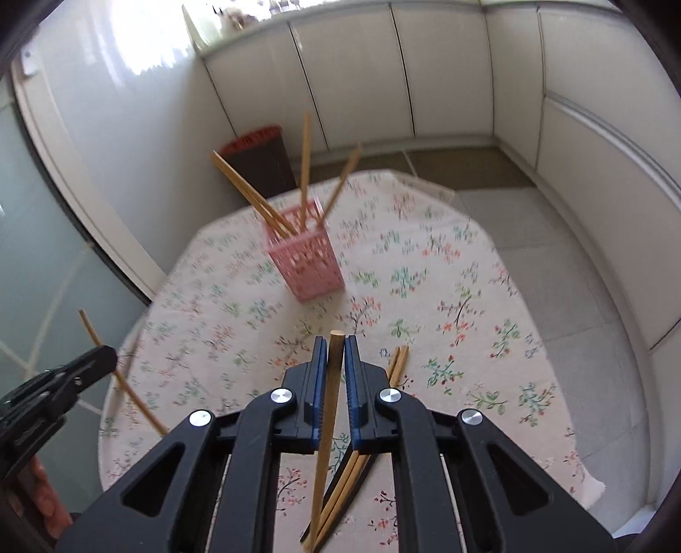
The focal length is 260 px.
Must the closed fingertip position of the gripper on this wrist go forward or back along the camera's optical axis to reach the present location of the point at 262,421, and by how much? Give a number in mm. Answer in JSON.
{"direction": "back", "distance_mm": 63}

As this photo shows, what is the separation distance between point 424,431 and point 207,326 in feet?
1.236

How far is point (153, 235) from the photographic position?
0.593m

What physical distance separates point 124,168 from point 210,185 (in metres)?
0.407

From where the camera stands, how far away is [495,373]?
22.5 centimetres

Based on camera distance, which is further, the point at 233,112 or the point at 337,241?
the point at 233,112

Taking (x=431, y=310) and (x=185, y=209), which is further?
(x=185, y=209)

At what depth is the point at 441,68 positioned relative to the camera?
750mm

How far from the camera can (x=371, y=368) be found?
9.5 cm

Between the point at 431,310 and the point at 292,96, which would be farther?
the point at 292,96

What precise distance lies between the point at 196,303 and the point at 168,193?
0.474m

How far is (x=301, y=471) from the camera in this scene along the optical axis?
0.211 meters

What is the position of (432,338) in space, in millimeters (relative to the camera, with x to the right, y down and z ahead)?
(107, 64, 273)

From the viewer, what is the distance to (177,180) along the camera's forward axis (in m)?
0.684

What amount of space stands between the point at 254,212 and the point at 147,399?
1.366 feet

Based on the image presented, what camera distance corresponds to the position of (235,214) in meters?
0.546

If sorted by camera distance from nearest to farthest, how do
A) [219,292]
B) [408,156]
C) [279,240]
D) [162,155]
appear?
[279,240]
[219,292]
[162,155]
[408,156]

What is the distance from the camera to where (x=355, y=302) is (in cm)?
33.0

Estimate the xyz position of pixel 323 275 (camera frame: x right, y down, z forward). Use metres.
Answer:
(-0.016, -0.006, 0.329)

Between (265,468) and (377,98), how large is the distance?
1.196 m

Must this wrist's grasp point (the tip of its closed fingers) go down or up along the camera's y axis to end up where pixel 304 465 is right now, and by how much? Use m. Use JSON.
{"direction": "down", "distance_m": 0.149}

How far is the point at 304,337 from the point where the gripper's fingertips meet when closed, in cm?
19.4

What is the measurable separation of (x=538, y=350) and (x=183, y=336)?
0.491 m

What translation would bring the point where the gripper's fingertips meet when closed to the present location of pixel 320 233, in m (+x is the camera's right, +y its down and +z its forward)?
(-0.017, -0.087, 0.149)

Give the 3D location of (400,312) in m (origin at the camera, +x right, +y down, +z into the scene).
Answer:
(0.077, 0.037, 0.305)

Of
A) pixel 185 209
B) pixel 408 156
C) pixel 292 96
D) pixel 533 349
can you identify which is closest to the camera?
pixel 533 349

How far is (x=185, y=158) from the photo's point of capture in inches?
28.30
